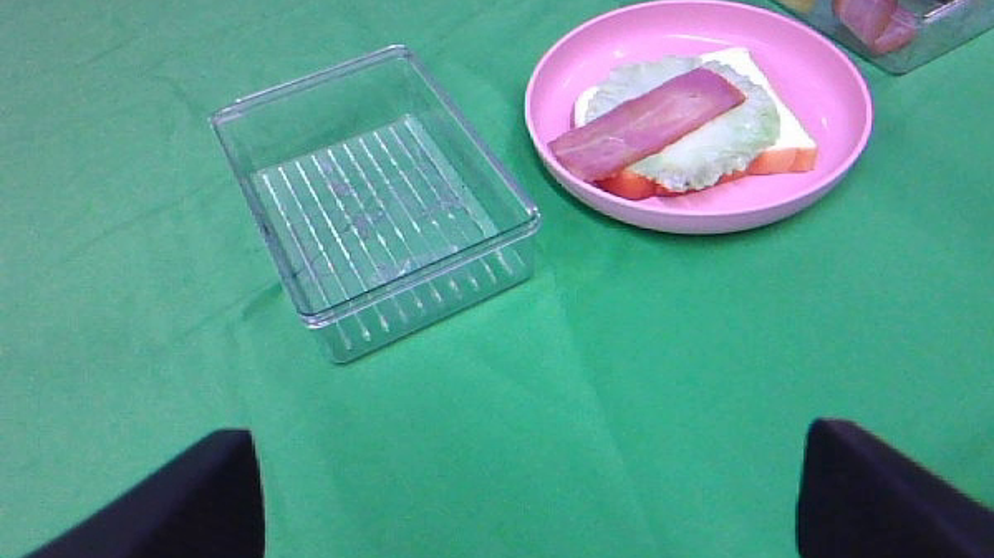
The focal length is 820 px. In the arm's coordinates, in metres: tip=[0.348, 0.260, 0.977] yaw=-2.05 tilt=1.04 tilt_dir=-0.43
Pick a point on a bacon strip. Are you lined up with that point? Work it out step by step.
Bacon strip: pixel (632, 133)
Spot straight below the gripper: below the image
Gap right in the image ≈ 0.051 m
Gap up in the image ≈ 0.321 m
Image right, in the arm's axes = (cos(yaw), sin(yaw)) = (cos(-2.05), sin(-2.05)) = (-0.461, -0.887)
Image up, in the arm's axes = (-sin(yaw), cos(yaw)) = (0.887, -0.461)
Move = gap right × image right + gap up × image up = 0.051 × (-0.461, -0.887) + 0.321 × (0.887, -0.461) = (0.261, -0.193) m
Goal = tip + move = (0.348, 0.260) + (0.261, -0.193) = (0.609, 0.067) m
Length of the move = √(0.261² + (-0.193)²) = 0.325 m
Lined up (within 0.02 m)? 0.325 ≥ 0.02, so no
